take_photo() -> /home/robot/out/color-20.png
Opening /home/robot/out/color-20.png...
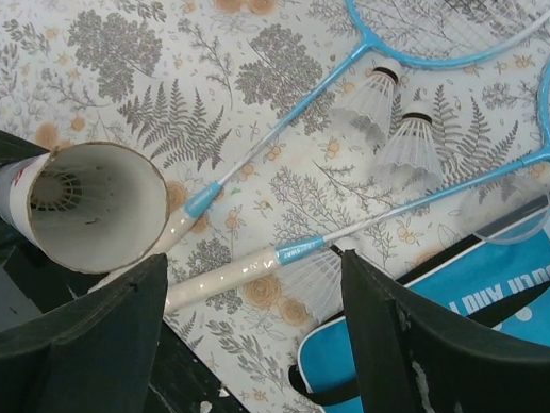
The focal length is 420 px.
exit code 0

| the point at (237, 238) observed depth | 45.0 cm |
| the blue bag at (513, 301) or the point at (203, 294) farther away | the point at (203, 294) |
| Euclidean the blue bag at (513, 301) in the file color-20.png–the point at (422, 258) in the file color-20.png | 7.9 cm |
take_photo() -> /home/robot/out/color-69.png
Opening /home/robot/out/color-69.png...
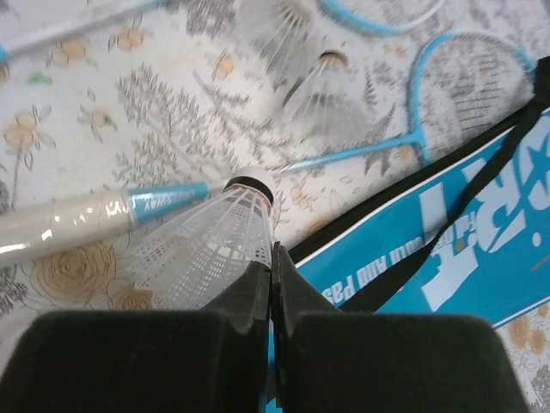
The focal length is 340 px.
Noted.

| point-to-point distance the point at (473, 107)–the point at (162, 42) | 31.8 cm |
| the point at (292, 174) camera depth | 25.9 cm |
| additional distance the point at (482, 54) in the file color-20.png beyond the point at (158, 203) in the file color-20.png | 15.7 cm |
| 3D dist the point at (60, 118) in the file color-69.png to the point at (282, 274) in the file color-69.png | 16.9 cm |
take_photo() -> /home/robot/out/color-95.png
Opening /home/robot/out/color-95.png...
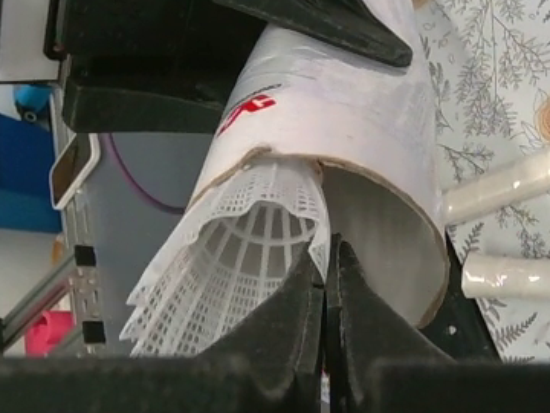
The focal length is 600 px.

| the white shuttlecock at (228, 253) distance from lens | 16.5 cm |
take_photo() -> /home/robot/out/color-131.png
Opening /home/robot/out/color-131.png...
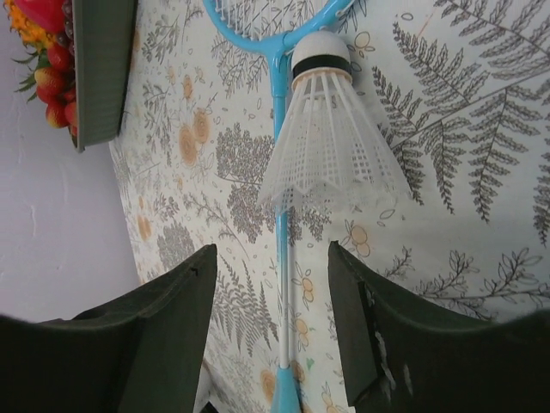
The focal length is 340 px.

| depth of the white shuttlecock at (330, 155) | 11.7 cm |
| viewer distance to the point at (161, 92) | 35.2 cm |
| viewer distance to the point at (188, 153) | 32.8 cm |
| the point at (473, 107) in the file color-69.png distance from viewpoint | 35.7 cm |
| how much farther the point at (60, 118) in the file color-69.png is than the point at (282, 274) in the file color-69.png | 8.6 cm |
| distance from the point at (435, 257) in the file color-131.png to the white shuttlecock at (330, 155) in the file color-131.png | 6.6 cm |
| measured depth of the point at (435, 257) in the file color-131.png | 14.1 cm |
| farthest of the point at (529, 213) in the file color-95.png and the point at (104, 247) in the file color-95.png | the point at (104, 247) in the file color-95.png |
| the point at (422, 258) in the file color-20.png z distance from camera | 39.0 cm |
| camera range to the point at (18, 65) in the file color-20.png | 56.9 cm |
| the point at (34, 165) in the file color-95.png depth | 235.2 cm |
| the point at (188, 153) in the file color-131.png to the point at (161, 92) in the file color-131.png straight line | 8.0 cm |
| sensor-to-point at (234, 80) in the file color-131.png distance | 23.5 cm |
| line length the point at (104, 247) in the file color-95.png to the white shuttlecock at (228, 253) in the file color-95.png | 70.3 cm |
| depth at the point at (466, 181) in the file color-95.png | 41.0 cm |
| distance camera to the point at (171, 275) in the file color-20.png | 47.3 cm |
